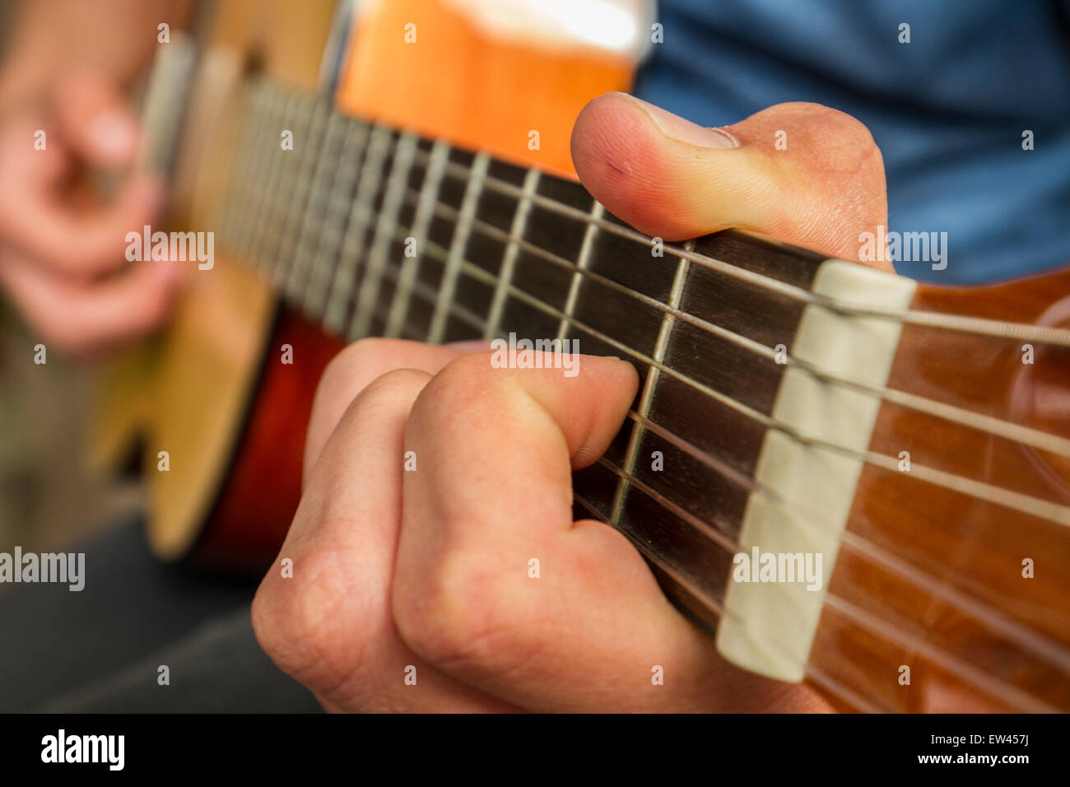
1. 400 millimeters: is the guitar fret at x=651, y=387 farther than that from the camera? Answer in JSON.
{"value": false}
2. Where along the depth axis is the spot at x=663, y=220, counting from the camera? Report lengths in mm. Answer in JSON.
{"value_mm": 218}
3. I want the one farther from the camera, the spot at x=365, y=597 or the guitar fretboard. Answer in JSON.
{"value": "guitar fretboard"}
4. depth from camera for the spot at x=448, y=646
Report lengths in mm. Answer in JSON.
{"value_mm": 205}
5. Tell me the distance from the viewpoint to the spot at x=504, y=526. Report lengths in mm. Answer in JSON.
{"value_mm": 204}
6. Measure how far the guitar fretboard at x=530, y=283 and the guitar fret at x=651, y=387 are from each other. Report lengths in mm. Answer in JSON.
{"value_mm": 56}
